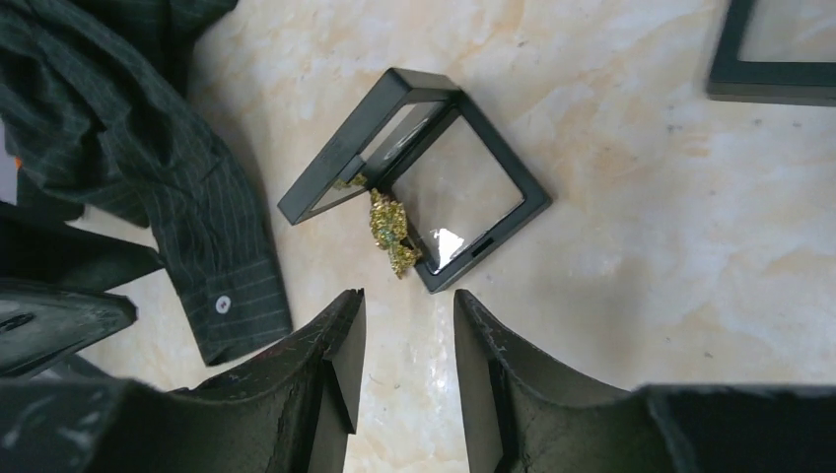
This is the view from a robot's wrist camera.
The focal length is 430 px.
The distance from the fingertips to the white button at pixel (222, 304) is 19.5 cm.
